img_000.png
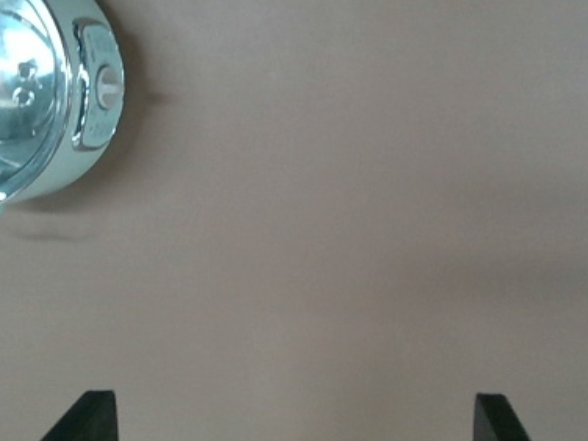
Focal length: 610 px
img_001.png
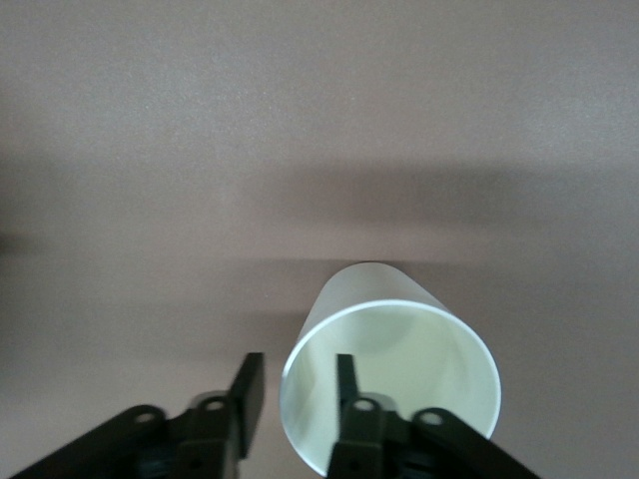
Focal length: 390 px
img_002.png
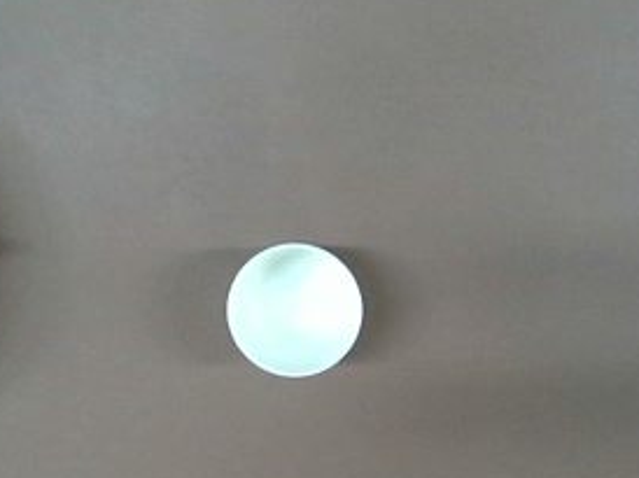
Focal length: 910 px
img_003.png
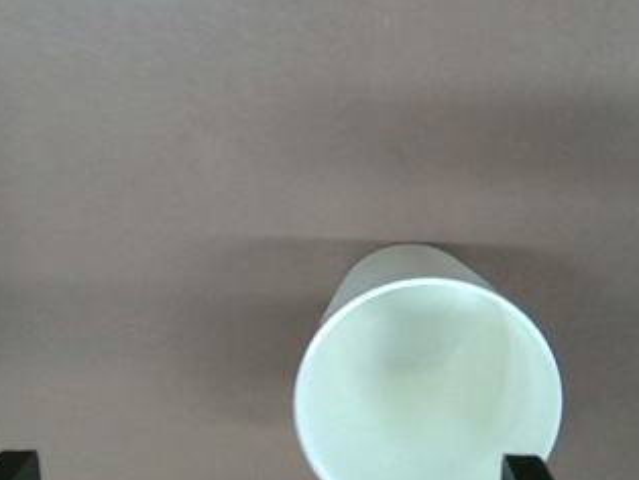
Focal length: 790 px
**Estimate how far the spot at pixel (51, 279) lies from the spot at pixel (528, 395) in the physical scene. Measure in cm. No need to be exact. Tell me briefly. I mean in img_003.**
Roughly 18 centimeters.

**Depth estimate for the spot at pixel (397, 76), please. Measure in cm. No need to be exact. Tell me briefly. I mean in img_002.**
That's 58 centimeters.

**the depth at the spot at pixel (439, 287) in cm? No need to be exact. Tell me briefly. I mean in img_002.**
That's 60 centimeters.

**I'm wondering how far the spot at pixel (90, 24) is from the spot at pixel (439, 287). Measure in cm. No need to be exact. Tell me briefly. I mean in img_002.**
Just about 28 centimeters.

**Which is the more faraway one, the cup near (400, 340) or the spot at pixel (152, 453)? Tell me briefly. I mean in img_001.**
The farther one is the cup near (400, 340).

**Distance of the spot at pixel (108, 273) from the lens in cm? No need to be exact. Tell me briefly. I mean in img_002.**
About 60 centimeters.

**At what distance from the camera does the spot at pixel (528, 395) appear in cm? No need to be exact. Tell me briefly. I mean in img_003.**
Somewhere near 25 centimeters.

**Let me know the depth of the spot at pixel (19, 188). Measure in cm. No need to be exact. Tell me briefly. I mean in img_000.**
Estimated at 55 centimeters.

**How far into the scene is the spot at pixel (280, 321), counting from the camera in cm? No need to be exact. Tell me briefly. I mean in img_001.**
Estimated at 22 centimeters.

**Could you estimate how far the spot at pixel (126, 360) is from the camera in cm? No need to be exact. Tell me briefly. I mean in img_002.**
About 60 centimeters from the camera.

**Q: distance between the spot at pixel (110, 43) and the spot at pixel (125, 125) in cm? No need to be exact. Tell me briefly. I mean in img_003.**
I get 3 centimeters.

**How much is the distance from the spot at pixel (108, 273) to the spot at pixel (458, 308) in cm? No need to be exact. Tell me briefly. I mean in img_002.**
They're about 23 centimeters apart.

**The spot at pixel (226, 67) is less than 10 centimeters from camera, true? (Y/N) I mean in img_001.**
N.

